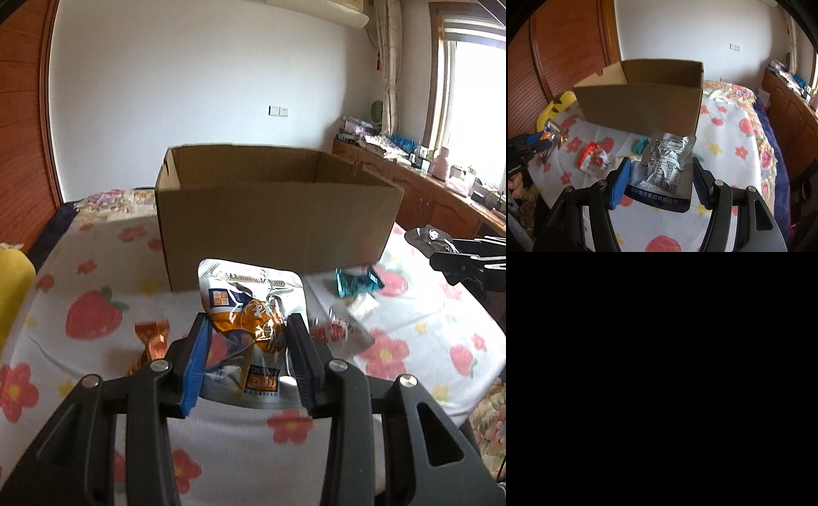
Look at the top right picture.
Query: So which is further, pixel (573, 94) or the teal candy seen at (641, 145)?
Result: pixel (573, 94)
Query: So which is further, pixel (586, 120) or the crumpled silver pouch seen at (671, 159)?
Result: pixel (586, 120)
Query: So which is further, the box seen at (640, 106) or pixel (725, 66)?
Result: pixel (725, 66)
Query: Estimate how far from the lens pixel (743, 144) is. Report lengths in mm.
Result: around 229 millimeters
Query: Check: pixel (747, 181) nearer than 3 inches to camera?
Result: nope
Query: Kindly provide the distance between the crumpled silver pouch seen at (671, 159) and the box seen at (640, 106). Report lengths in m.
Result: around 0.131 meters
